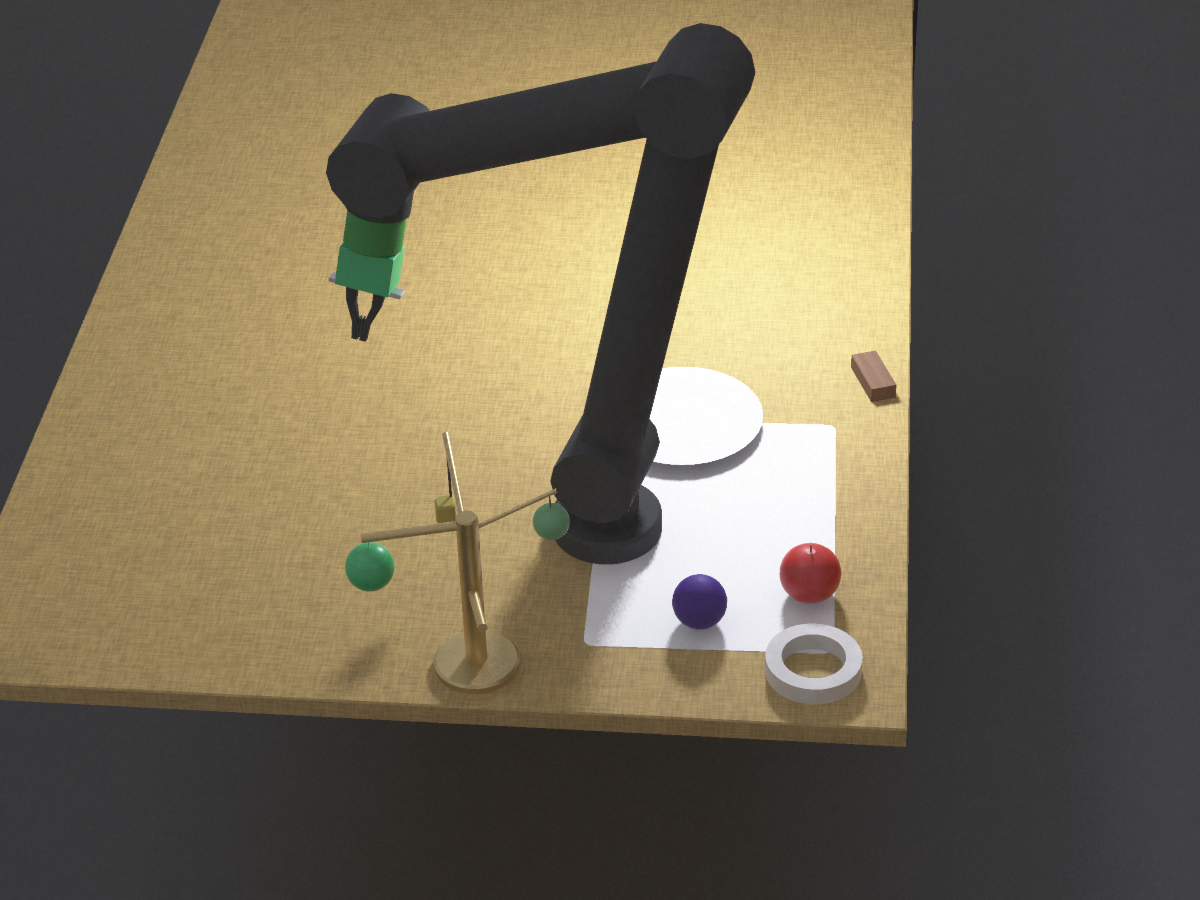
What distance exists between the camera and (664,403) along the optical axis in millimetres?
3543

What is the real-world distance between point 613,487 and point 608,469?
2.7 centimetres

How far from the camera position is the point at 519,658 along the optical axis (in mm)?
3147

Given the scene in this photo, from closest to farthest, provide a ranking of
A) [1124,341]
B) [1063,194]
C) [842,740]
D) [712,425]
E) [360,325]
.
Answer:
[842,740], [360,325], [712,425], [1124,341], [1063,194]

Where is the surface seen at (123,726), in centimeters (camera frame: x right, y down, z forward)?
(-76.8, 44.6, 426.7)

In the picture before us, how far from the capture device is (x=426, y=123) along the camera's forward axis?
10.122 feet

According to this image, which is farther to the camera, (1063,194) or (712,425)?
(1063,194)

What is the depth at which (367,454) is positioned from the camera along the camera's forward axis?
3479mm

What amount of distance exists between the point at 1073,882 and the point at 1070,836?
3.69 inches

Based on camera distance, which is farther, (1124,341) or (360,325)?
(1124,341)

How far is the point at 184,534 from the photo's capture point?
3359 millimetres

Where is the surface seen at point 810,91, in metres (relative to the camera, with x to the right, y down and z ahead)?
(0.332, -0.566, 4.179)

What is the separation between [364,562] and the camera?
300.3cm

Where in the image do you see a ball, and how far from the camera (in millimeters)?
(551, 521), 3019 millimeters

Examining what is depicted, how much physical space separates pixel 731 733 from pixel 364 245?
0.730 m

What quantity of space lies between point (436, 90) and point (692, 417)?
950mm

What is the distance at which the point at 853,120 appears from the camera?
4.107 m

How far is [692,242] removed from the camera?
3.021 meters
